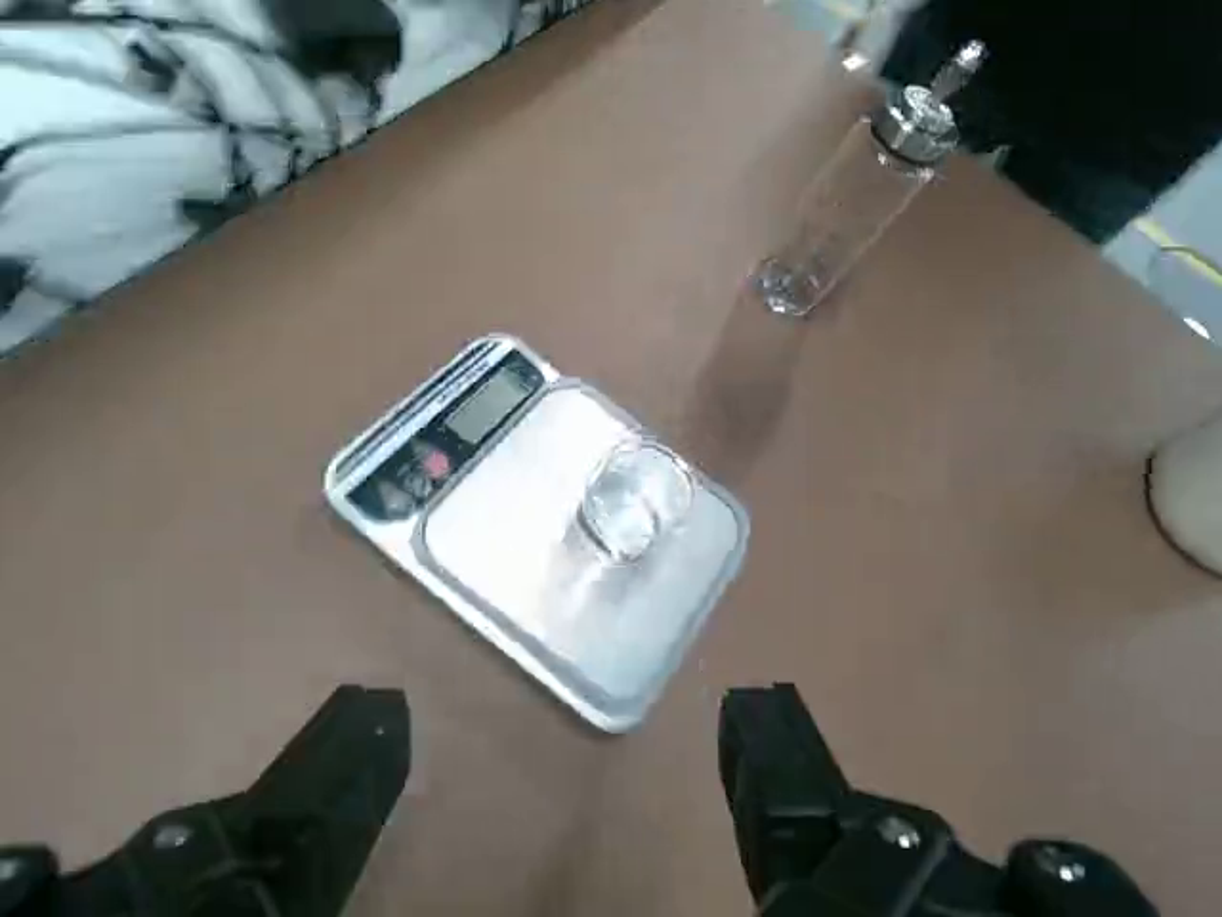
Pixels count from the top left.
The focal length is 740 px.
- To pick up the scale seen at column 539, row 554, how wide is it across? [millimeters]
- 203 millimeters.
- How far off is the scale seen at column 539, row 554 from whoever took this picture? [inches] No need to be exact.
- 15 inches.
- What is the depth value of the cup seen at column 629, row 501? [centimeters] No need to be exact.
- 41 centimeters.
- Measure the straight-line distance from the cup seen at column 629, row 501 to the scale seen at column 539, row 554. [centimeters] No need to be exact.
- 6 centimeters.
